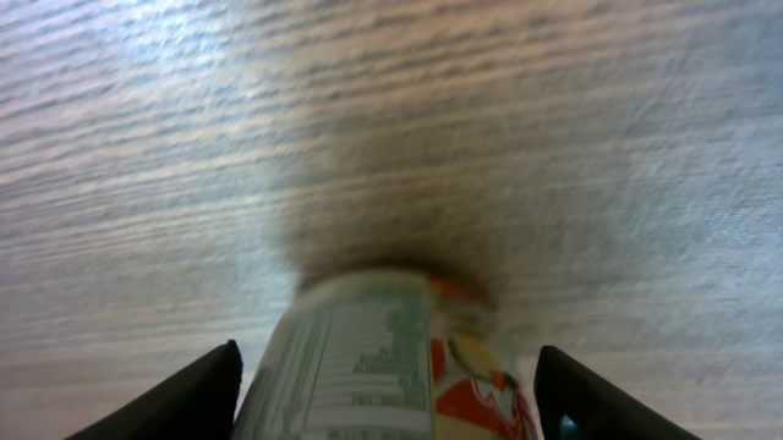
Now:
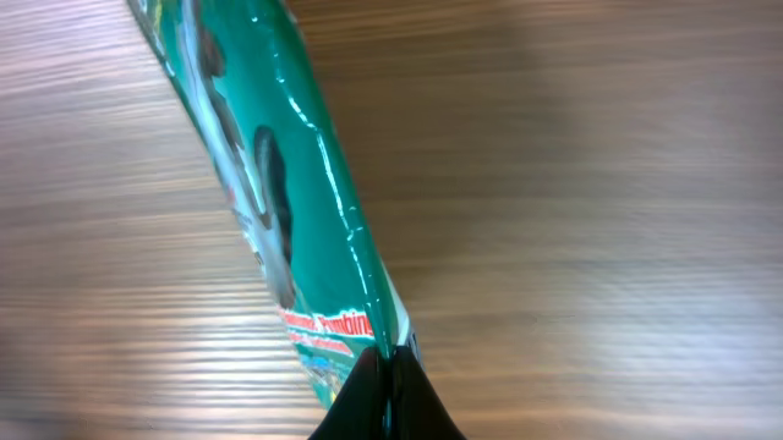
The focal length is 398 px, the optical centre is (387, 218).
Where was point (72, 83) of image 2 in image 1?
[17, 183]
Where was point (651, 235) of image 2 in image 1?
out of view
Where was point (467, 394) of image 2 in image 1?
out of view
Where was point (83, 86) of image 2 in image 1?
[41, 186]
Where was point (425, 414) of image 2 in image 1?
on the gripper
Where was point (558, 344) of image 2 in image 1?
out of view
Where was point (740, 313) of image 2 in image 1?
out of view
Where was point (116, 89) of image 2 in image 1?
[109, 188]
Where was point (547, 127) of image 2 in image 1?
out of view
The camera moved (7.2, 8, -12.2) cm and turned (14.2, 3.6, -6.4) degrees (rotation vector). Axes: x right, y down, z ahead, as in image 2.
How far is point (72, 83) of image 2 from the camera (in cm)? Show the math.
Match in image 1: (17, 183)
Lens distortion: small
With the camera's turn undone = (17, 183) rotated by (-14.2, -3.6, 6.4) degrees = (-30, 238)
Parallax in y = 238 - 83 = 155 px
Pixels from centre = 238 - 218 = 20 px
Depth = (focal length · move down - pixels from centre · move ahead) / parallax = (398 · 8 - 20 · (-12.2)) / 155 = (3184 - (-244)) / 155 = 3428 / 155 = 22.1 cm
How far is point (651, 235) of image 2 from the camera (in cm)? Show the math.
Match in image 1: out of view, so can't triangulate
Depth ≈ 21.2 cm
